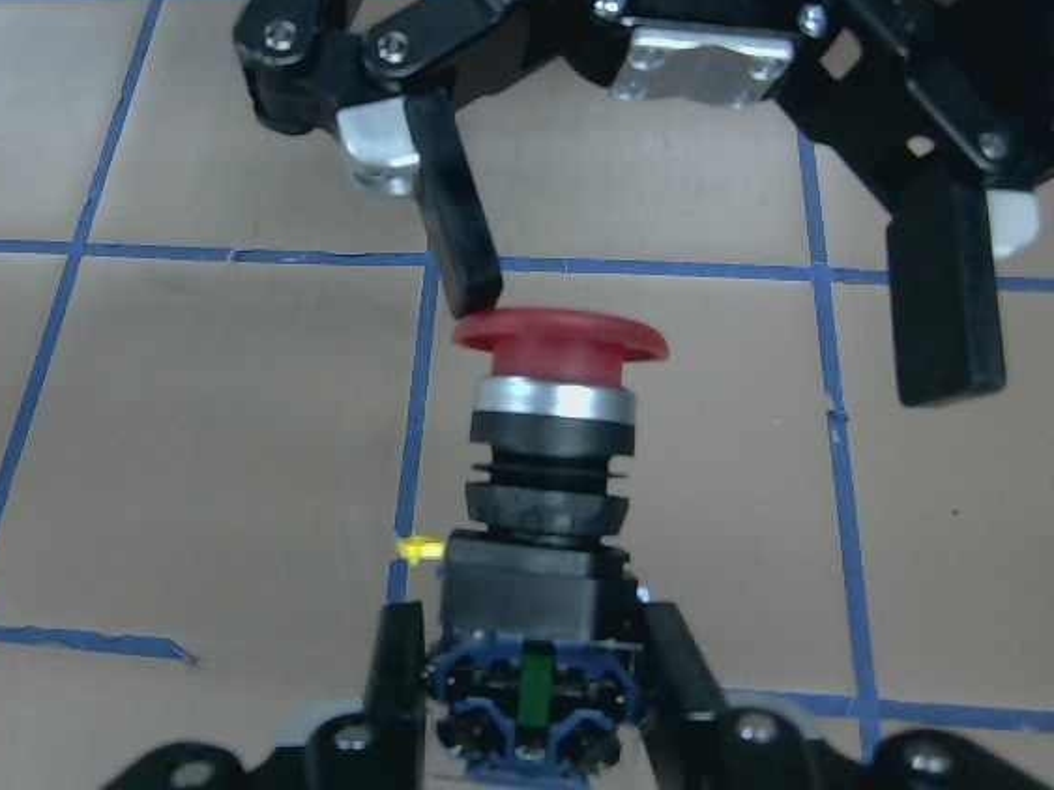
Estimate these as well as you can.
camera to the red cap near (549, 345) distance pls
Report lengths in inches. 6 in
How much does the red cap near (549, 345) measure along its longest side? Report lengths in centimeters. 4 cm
